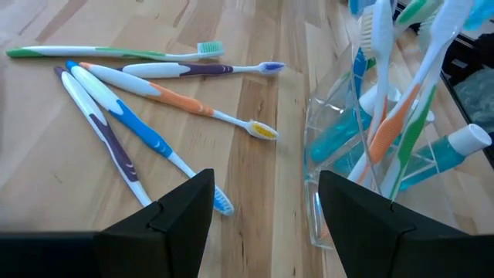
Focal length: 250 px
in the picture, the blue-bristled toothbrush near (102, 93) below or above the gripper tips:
above
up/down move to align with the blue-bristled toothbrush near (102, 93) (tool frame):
2 centimeters up
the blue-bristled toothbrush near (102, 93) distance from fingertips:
17 centimeters
